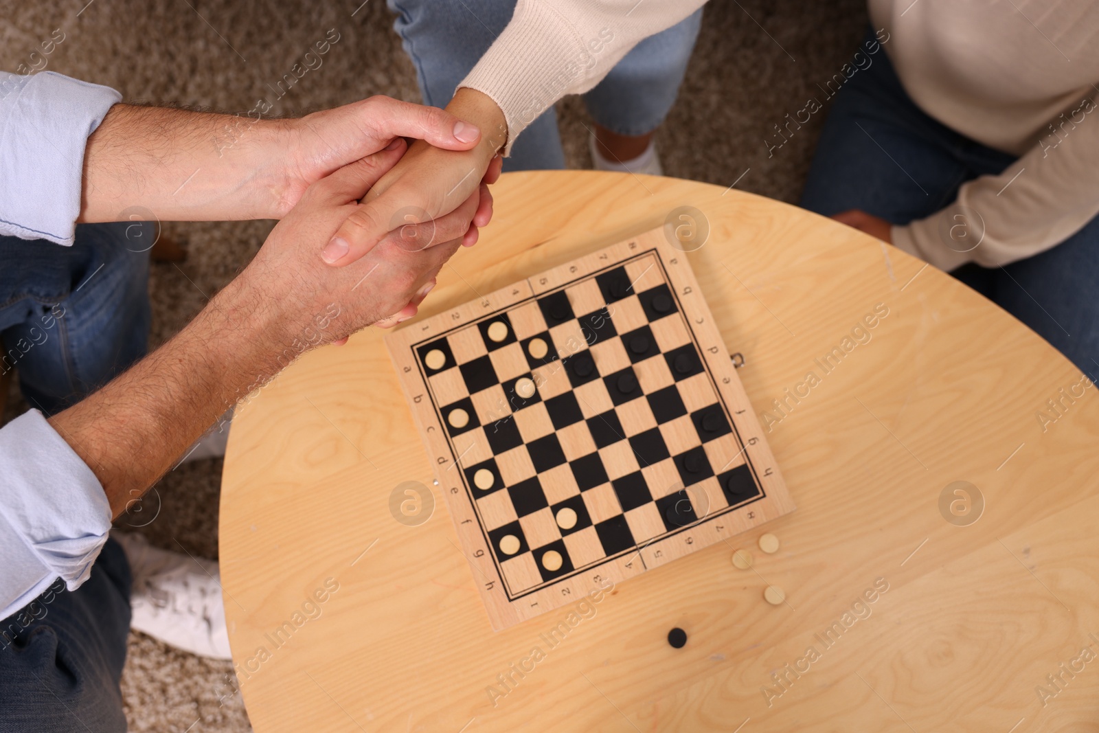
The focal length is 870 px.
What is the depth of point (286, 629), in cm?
58.2
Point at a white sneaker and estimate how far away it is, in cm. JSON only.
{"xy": [176, 598], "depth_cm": 86.8}
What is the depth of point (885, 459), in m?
0.598
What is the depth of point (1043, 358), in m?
0.605
